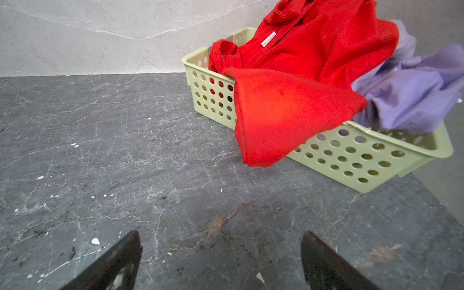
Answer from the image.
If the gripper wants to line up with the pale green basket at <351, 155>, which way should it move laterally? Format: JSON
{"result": "right"}
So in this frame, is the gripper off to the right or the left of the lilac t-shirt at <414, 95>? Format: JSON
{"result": "left"}
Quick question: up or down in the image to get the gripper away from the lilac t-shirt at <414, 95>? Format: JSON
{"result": "down"}
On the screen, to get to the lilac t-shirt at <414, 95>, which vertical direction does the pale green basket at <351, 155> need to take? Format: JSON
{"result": "up"}
